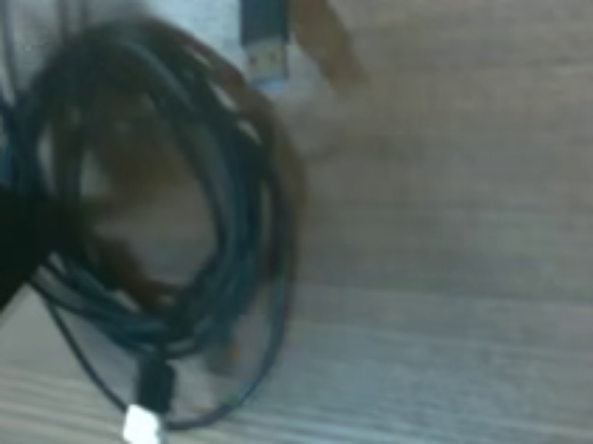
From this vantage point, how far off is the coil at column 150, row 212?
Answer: Somewhere near 0.324 meters.
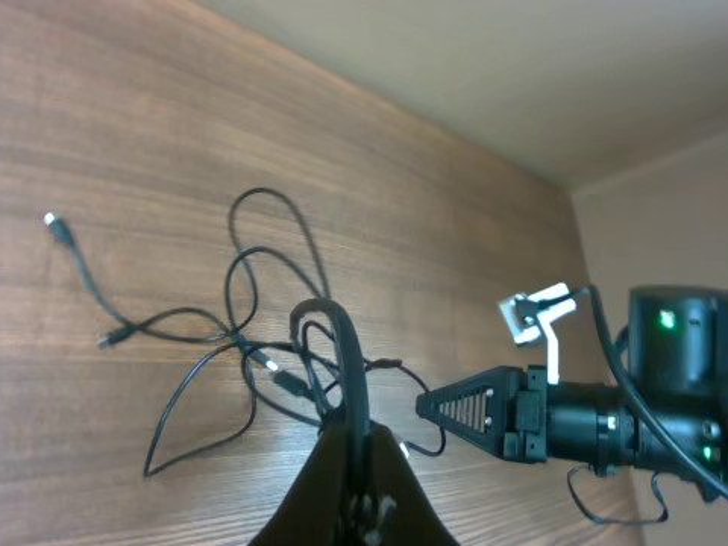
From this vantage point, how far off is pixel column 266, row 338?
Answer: Somewhere near 0.471 meters.
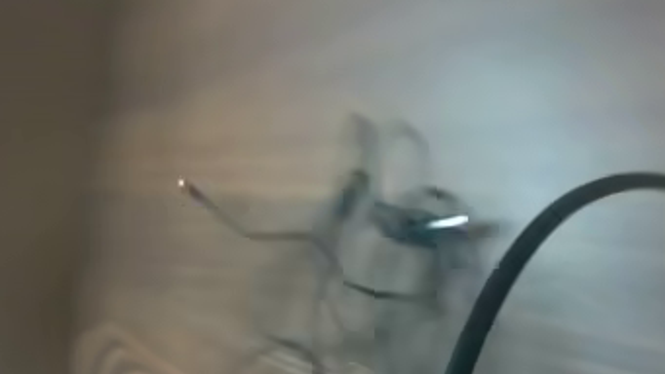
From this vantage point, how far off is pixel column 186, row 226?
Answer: Somewhere near 0.720 meters.
